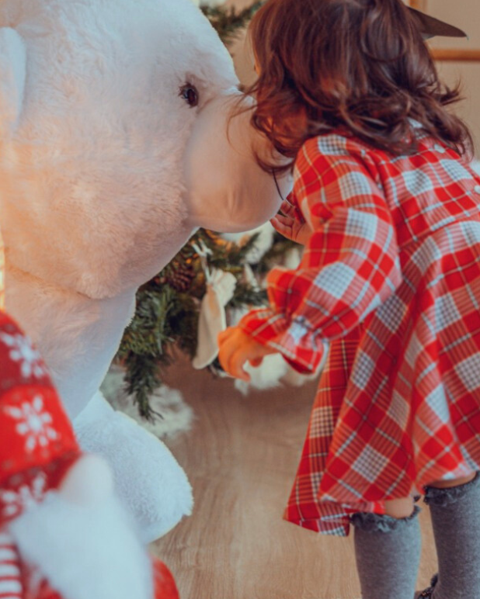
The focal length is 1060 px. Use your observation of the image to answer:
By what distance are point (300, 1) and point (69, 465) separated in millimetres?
637

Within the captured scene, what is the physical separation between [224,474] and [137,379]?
0.23 meters

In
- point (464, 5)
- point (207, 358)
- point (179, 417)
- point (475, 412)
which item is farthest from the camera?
point (464, 5)

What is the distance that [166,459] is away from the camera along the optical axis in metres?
1.36

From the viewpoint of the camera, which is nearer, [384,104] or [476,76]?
[384,104]

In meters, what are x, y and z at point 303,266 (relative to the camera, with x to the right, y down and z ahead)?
(0.06, -0.03, 0.99)

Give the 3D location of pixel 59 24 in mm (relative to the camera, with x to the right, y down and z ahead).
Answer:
(-192, -293, 1136)

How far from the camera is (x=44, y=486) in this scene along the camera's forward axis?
61 centimetres

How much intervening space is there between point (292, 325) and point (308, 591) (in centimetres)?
54

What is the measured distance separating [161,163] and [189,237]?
0.12 meters

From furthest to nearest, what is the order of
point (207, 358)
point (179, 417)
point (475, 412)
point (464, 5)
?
point (464, 5)
point (179, 417)
point (207, 358)
point (475, 412)

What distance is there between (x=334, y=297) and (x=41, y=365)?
0.36 m

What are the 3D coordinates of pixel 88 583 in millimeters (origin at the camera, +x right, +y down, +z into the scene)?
(-82, 154, 587)

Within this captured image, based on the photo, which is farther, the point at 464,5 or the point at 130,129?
the point at 464,5

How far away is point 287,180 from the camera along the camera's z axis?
1.18m

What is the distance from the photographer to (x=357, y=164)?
3.42ft

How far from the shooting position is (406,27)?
1.11 m

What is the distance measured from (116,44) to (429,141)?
1.16 ft

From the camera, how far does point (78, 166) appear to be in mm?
1131

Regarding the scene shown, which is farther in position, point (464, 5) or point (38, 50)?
point (464, 5)

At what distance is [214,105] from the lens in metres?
1.16

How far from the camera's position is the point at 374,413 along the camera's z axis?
3.53 ft

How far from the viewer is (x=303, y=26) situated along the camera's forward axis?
3.53 feet
